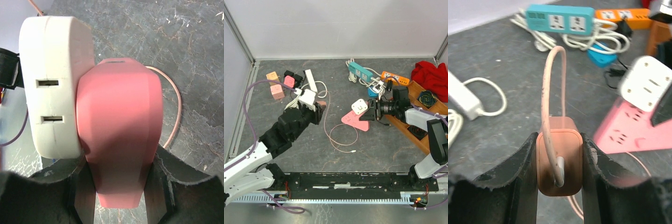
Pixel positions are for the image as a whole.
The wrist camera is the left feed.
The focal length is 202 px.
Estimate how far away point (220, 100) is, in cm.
20.0
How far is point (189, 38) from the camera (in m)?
0.24
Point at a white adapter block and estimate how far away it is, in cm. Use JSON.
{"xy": [52, 89], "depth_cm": 6.8}
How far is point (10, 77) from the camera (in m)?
0.47
